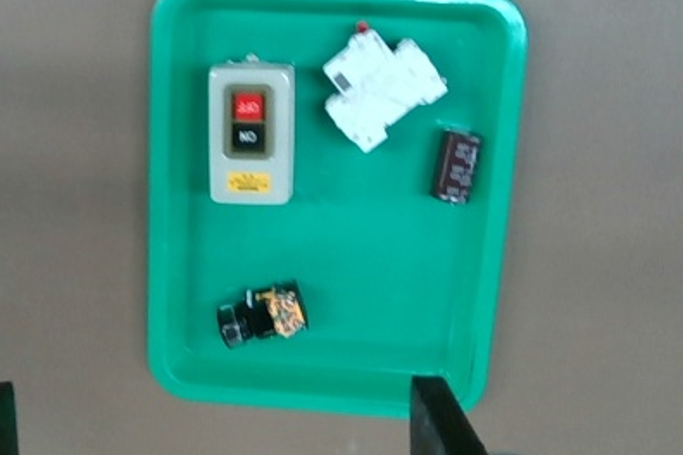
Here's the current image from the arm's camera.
1. From this vantage point, how far off is the tray at (397, 266)? I need it in inches. Tell me briefly.
That's 20.3 inches.
2. In the left-right direction, how far is the tray at (397, 266) from the fingers? I need it in inches. Tell me briefly.
Approximately 4.6 inches to the right.
